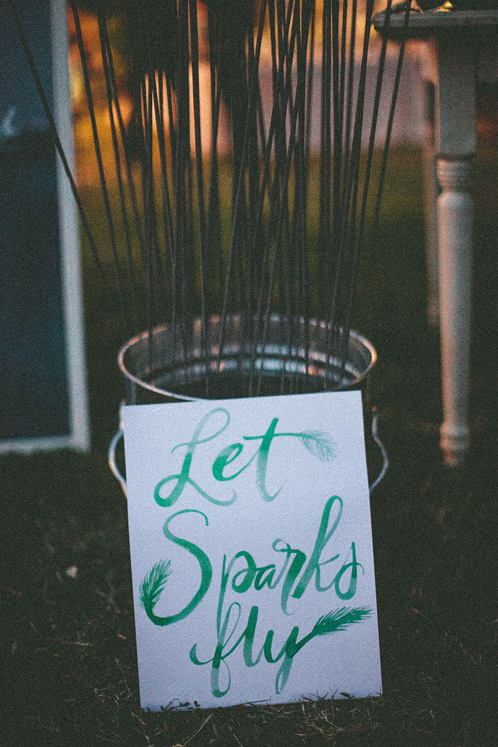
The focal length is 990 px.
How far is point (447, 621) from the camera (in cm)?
120.3
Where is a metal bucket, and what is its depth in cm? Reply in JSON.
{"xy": [243, 364], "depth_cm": 127.2}
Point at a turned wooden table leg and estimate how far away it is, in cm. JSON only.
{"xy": [454, 233], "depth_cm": 136.7}
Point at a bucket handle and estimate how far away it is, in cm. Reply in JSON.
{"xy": [124, 483], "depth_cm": 113.6}
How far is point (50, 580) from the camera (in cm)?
131.6
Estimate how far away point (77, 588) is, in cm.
130.2
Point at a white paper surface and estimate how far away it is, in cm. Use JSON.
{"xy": [251, 551], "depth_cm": 106.8}
